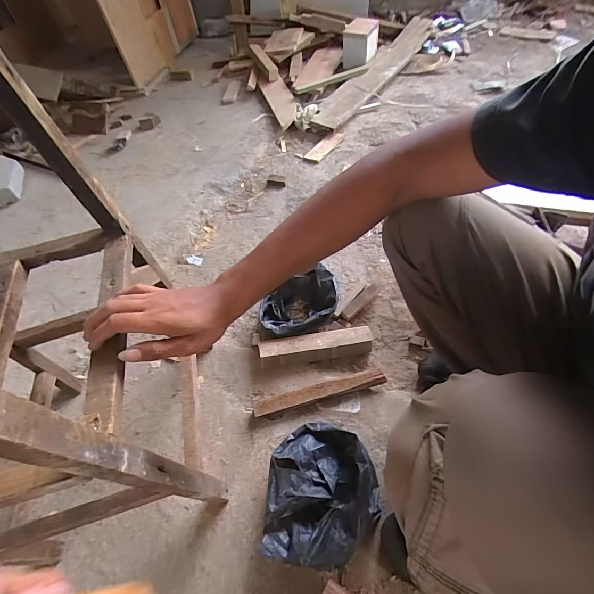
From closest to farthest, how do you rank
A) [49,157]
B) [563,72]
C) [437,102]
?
[563,72]
[49,157]
[437,102]

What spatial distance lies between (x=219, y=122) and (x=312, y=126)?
0.37 metres

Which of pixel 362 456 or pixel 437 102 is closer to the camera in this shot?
pixel 362 456

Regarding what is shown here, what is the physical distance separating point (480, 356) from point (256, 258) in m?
0.31

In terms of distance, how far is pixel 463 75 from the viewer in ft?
4.68

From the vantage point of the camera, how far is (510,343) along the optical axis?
41.5cm

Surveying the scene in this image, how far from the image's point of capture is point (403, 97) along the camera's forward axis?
4.522 ft

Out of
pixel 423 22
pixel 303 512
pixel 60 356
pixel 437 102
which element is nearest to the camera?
pixel 303 512

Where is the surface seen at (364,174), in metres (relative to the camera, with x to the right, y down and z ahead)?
(0.073, -0.134, 0.378)

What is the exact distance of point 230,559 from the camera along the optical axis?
0.55 metres

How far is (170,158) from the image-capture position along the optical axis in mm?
1248

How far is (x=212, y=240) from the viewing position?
100.5 cm

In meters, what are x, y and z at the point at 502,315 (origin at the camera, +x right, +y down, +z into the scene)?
(0.241, 0.022, 0.406)

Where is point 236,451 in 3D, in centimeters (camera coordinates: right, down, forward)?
(-11.4, 28.8, 64.9)

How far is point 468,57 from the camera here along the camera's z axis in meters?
1.51

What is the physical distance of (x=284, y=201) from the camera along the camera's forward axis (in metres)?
1.08

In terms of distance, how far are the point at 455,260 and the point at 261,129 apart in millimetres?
1117

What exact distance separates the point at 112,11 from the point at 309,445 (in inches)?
77.37

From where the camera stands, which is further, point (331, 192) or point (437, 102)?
point (437, 102)

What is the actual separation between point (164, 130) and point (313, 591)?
151.4 cm

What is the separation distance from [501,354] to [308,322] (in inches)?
15.27

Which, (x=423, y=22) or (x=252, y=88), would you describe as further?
(x=423, y=22)

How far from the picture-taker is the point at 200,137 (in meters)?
1.29
